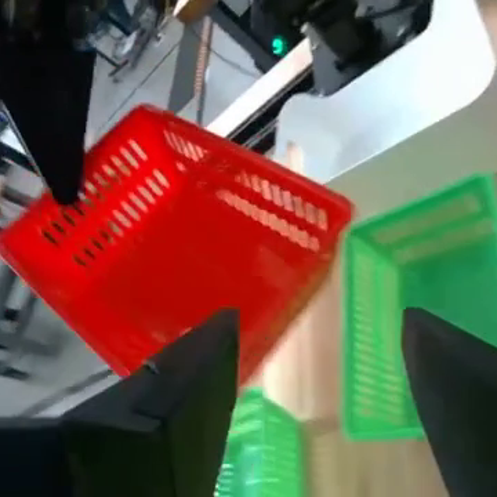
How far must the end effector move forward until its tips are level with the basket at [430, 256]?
24 cm along the approach axis.
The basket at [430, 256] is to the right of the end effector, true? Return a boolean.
true
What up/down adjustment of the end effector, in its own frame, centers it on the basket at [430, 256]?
Go 7 cm down.
